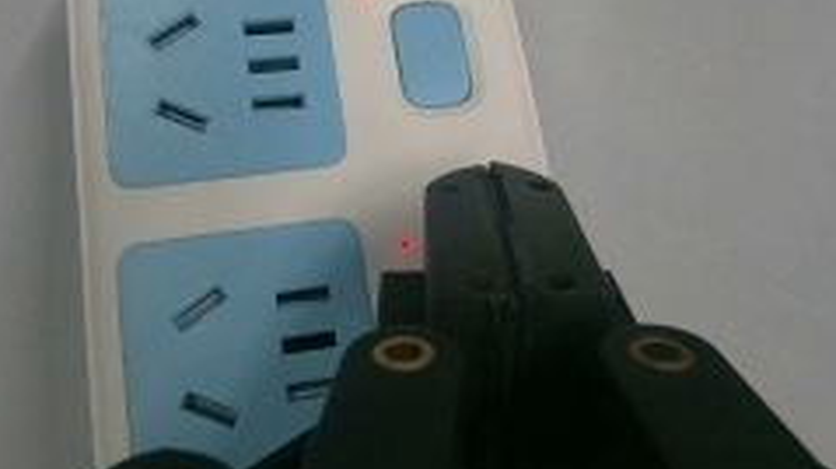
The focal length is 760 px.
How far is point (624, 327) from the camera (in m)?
0.07
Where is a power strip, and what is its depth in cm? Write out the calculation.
Position in the image: (299, 75)
Endpoints: (78, 189), (542, 160)
Apparent size = sqrt((542 - 78)^2 + (189 - 160)^2) = 465 px
True size: about 6.8 cm
Depth = focal length * true size / apparent size = 760 * 6.8 / 465 = 11.1 cm
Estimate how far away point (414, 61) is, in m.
0.12
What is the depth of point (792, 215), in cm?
15.1
